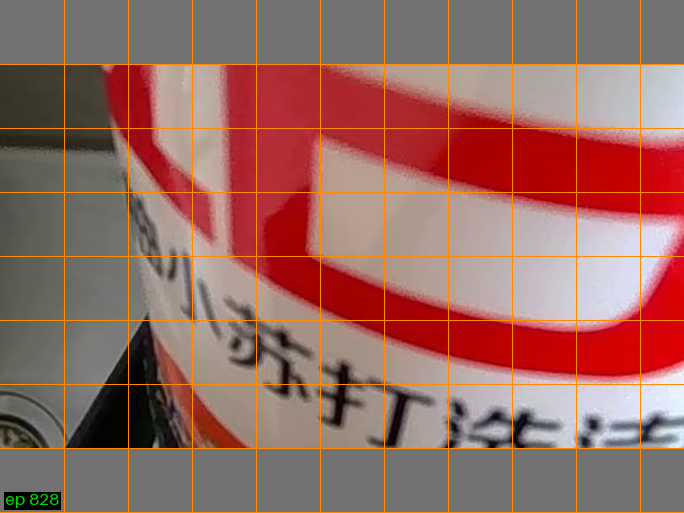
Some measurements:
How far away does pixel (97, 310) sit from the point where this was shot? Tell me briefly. Maybe 56.5 cm.
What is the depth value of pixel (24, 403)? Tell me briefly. 55.4 cm from the camera.
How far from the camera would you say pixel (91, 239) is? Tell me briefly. Depth: 57.6 cm.
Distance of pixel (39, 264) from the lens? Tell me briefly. 57.6 cm or so.
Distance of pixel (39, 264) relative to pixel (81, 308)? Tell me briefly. Just about 4.8 cm.
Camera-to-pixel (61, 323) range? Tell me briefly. Maybe 56.5 cm.
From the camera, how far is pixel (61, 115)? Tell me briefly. About 50.8 cm from the camera.
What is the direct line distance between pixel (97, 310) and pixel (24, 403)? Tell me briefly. approx 8.7 cm
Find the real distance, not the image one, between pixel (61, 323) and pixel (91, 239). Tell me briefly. Best guess: 6.6 cm.
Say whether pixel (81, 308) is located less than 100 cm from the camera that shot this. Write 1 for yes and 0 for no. 1
